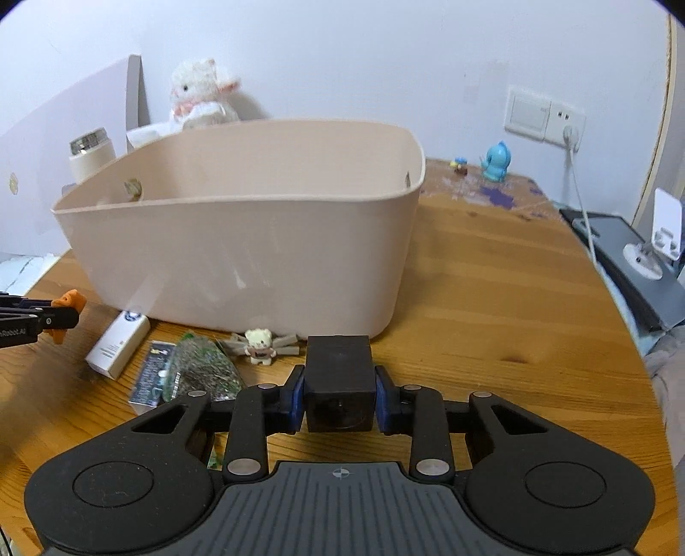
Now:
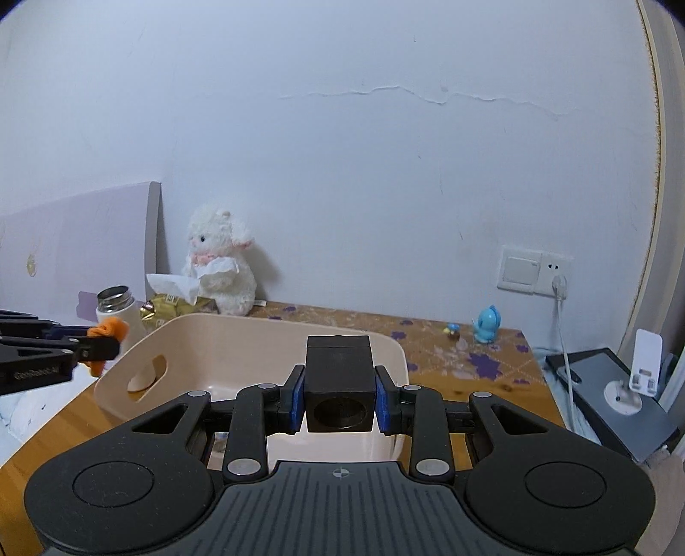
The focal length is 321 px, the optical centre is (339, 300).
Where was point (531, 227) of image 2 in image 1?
[538, 72]
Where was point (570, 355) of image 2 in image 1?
[586, 210]
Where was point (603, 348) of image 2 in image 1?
[618, 216]
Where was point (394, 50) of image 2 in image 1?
out of view
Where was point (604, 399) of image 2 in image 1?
[624, 257]
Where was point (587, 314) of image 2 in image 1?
[600, 175]
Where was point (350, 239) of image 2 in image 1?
[345, 75]
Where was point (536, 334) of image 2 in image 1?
[547, 186]
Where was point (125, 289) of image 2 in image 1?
[101, 130]
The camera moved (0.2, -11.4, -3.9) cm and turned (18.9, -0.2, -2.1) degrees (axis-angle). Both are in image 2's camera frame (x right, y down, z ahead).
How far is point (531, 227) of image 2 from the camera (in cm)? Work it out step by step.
Same point in image 1: (538, 72)
Lens distortion: too large to triangulate
Depth by eye ~ 53.8 cm
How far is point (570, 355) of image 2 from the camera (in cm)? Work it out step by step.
Same point in image 1: (586, 210)
Lens distortion: too large to triangulate
Depth by eye ~ 56.5 cm
